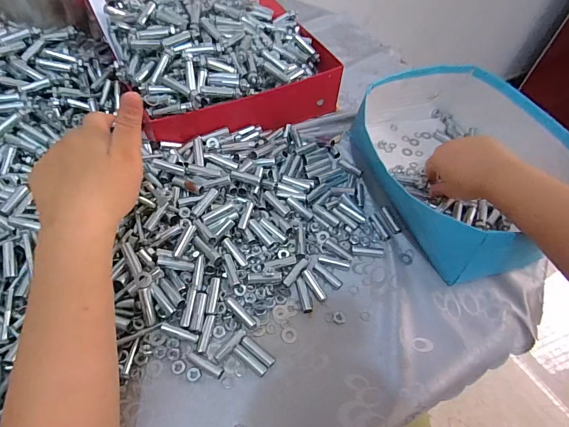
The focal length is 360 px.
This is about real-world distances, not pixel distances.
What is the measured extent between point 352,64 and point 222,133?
1.146 ft

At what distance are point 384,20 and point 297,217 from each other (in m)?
1.012

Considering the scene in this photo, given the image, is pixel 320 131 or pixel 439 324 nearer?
pixel 439 324

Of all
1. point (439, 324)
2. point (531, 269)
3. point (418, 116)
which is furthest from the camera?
point (418, 116)

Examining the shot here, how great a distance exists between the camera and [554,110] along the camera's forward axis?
1866 millimetres

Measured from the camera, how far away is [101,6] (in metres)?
0.520

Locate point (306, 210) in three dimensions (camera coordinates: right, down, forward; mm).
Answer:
(27, -2, 456)

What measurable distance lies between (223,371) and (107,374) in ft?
0.383

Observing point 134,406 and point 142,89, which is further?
point 142,89

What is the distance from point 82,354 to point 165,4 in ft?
1.586

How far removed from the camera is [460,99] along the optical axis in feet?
1.928

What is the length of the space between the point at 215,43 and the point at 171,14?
81 mm

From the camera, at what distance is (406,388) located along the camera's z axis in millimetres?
350

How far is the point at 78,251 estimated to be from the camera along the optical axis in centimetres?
23.9

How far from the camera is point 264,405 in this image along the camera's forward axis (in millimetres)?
327

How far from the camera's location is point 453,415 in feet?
3.304

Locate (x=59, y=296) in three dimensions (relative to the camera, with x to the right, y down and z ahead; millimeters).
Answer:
(-152, 57, 234)

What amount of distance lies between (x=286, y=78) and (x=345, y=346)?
1.195ft

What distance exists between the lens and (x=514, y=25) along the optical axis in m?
1.800

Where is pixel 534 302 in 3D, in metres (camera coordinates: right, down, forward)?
(0.299, 0.108, 0.423)

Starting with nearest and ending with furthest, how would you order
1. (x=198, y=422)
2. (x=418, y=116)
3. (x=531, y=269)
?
1. (x=198, y=422)
2. (x=531, y=269)
3. (x=418, y=116)

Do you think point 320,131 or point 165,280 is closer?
point 165,280

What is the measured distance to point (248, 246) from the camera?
16.43 inches
